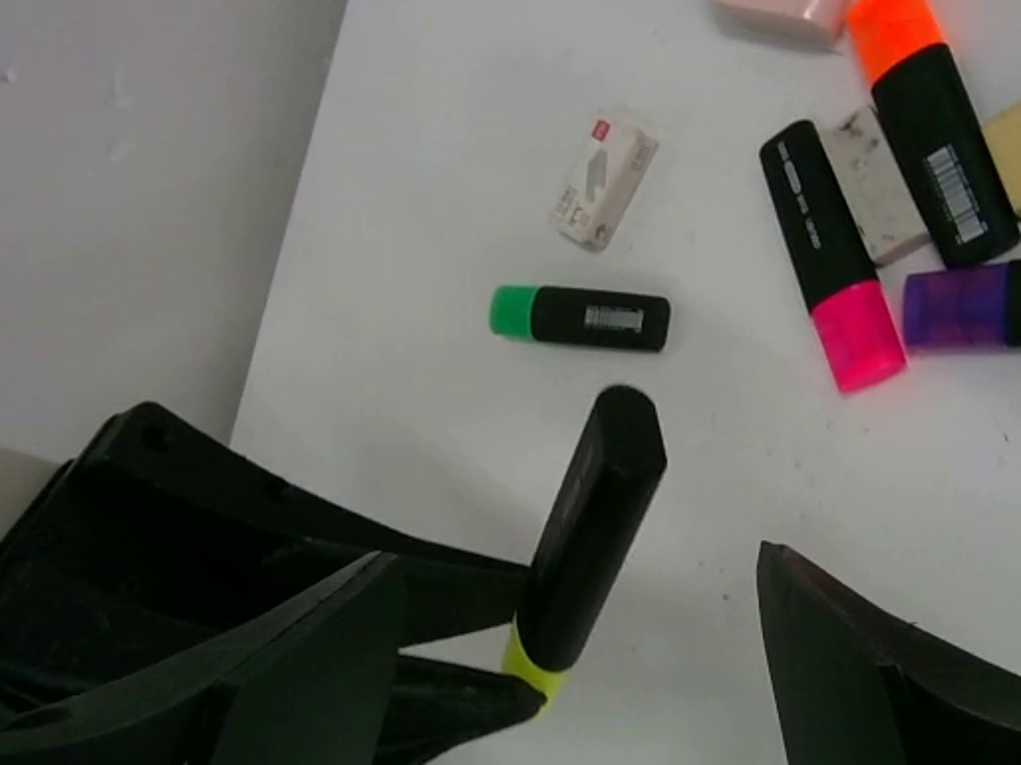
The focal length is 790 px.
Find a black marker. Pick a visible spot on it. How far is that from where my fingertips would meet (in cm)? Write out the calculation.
Where the fingertips would meet: pixel (580, 564), depth ≈ 14.9 cm
Black marker: pixel (535, 312), depth ≈ 37.8 cm
Forward = object depth - fingertip depth = 37.8 - 14.9 = 22.9 cm
Right of the fingertips ≈ -3.0 cm
Down from the fingertips ≈ -9.1 cm
Straight-line distance = √(forward² + right² + down²) = √(22.9² + (-3.0)² + (-9.1)²) = 24.8 cm
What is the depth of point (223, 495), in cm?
19.9
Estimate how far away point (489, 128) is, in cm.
43.2
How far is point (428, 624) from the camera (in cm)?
20.3
